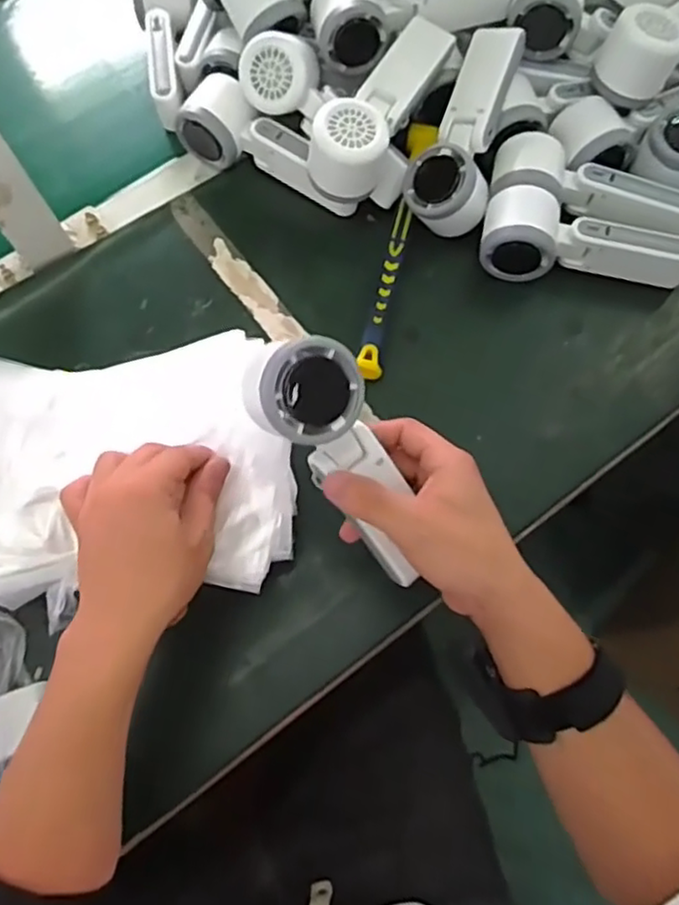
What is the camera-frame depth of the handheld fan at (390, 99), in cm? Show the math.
Edges: (417, 15), (347, 201)
Physical size across the line of sight ≈ 15.8 cm
Apparent size = √((417 − 347)² + (201 − 15)²) = 199 px
Focal length ≈ 660 px
Depth = focal length × physical size / apparent size = 660 × 15.8 / 199 = 52.4 cm
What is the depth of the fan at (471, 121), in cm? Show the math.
Edges: (484, 28), (436, 234)
Physical size across the line of sight ≈ 17.1 cm
Apparent size = √((484 − 436)² + (234 − 28)²) = 212 px
Depth = focal length × physical size / apparent size = 660 × 17.1 / 212 = 53.2 cm
